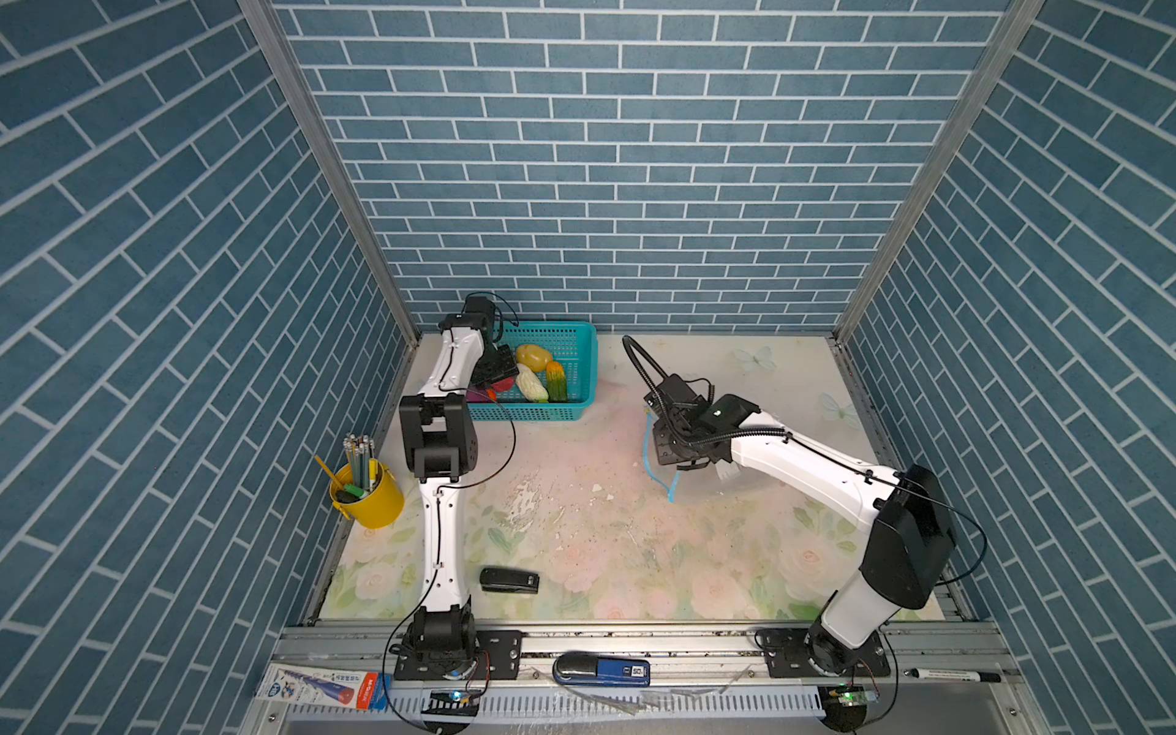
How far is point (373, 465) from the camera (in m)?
0.846
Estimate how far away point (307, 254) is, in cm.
84.6
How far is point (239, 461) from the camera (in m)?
0.679
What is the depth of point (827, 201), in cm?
97.2
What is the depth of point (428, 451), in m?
0.669
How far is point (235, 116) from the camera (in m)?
0.687
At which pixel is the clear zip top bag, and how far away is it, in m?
(679, 481), 0.814 m
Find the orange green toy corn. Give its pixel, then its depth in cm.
(555, 377), 107.4 cm
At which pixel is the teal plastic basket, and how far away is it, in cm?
(574, 345), 114.4 cm
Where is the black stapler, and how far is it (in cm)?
(493, 579), 79.9 cm
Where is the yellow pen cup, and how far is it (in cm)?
(378, 509), 83.5 cm
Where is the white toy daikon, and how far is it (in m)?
(531, 389), 1.064 m
